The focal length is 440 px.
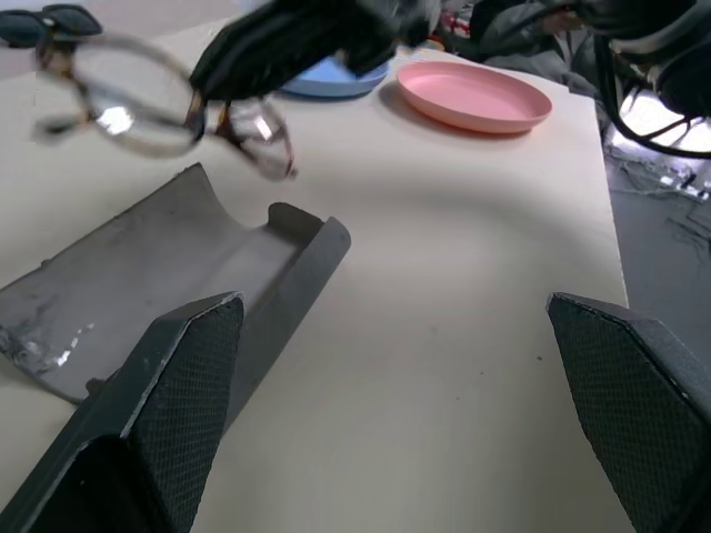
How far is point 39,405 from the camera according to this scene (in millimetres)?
184

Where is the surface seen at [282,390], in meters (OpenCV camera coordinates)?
(-0.033, 0.057, 0.205)

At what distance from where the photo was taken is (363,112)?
1.593ft

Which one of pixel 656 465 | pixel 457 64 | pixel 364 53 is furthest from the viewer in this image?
pixel 457 64

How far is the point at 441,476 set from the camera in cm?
18.4

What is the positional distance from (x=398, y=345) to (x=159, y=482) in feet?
0.60

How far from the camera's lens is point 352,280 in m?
0.27

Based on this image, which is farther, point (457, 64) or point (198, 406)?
point (457, 64)

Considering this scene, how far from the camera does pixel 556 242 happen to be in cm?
33.8

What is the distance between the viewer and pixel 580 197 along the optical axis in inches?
15.88

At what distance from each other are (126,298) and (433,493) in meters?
0.18

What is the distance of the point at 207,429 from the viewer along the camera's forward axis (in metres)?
0.08

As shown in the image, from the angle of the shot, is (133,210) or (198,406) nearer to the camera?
(198,406)

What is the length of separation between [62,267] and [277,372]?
0.446ft

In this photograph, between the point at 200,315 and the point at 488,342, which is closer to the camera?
the point at 200,315

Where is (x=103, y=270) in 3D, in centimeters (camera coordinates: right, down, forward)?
(-14.1, 0.0, 24.4)

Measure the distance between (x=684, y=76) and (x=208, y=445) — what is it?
13.12 inches

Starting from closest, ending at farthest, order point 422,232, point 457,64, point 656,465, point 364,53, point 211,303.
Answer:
point 656,465 → point 211,303 → point 364,53 → point 422,232 → point 457,64

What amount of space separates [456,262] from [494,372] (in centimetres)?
9.1

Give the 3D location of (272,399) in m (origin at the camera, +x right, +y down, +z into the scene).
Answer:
(-0.037, 0.060, 0.201)

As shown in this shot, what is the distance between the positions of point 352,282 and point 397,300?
0.097 ft

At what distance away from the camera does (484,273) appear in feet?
0.97

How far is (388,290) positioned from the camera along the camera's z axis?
10.62 inches
